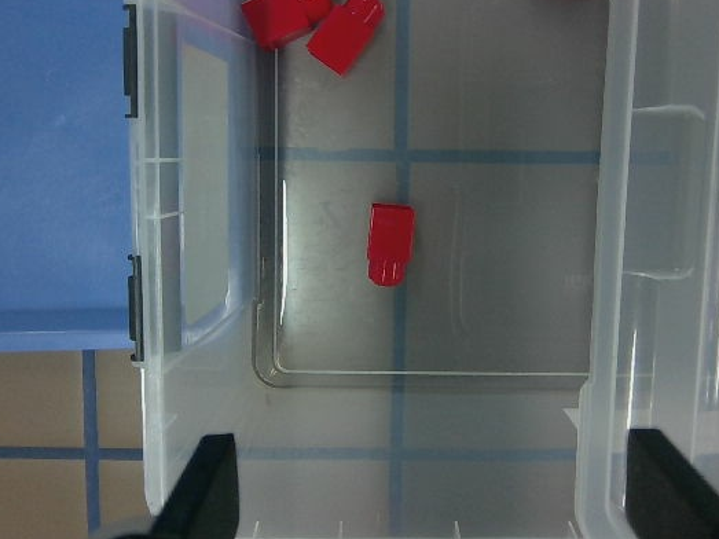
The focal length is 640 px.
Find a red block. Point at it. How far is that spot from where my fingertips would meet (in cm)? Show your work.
Where the fingertips would meet: pixel (427, 444), depth ≈ 16.0 cm
Red block: pixel (391, 234), depth ≈ 44.3 cm
Ahead = object depth - fingertip depth = 44.3 - 16.0 = 28.3 cm
Right of the fingertips ≈ -0.3 cm
Down from the fingertips ≈ -4.4 cm
Total distance = √(ahead² + right² + down²) = √(28.3² + (-0.3)² + (-4.4)²) = 28.6 cm
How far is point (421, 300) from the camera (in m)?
0.49
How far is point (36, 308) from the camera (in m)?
0.48
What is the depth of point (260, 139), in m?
0.47
